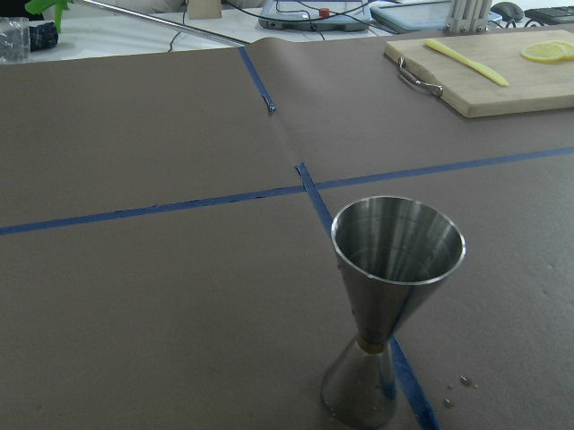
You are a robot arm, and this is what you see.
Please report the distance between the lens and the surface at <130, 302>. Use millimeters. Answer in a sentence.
That's 274 millimeters.
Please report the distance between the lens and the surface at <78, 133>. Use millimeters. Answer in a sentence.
That's 449 millimeters.
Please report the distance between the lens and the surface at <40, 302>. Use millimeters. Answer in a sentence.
That's 274 millimeters.
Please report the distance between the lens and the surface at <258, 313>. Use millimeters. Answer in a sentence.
That's 267 millimeters.
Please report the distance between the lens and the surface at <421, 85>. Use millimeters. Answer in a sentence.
That's 536 millimeters.
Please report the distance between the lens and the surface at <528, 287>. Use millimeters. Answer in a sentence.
That's 285 millimeters.
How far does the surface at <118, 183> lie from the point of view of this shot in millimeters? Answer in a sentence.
It's 378 millimeters away.
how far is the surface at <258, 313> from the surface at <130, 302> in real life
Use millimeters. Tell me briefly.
85 millimeters or so.
